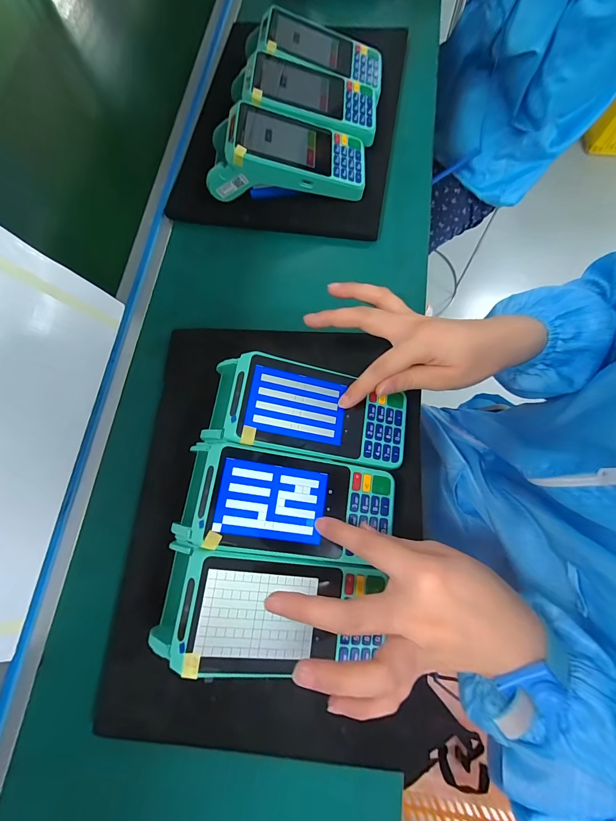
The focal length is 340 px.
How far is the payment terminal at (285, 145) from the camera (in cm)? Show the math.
Edges: (206, 175), (365, 175)
Physical size ≈ 17.6 cm
Size in pixels = 365 - 206 = 159 px
Depth = focal length · physical size / size in pixels = 340 · 17.6 / 159 = 37.6 cm
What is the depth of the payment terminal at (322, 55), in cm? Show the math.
Edges: (251, 32), (381, 73)
Physical size ≈ 16.4 cm
Size in pixels = √((381 - 251)² + (73 - 32)²) = 136 px
Depth = focal length · physical size / size in pixels = 340 · 16.4 / 136 = 41.0 cm
